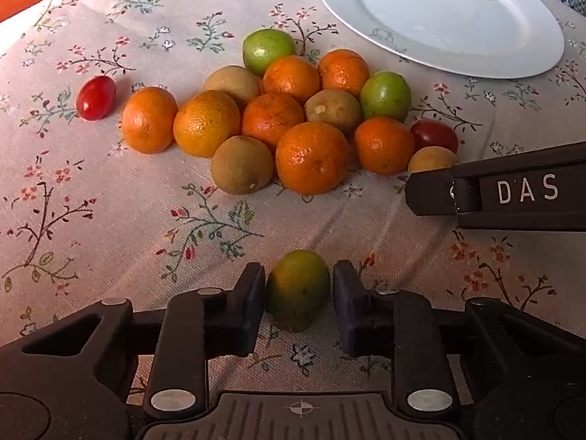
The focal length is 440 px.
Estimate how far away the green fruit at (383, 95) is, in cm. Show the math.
Real span: about 2.6 cm
Opposite edges: (360, 94), (411, 97)
Apparent span = sqrt((411 - 360)^2 + (97 - 94)^2) = 51 px
Distance = focal length * real span / apparent span = 440 * 2.6 / 51 = 22.4 cm
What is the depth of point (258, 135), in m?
0.204
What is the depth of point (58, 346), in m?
0.077
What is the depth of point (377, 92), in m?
0.217
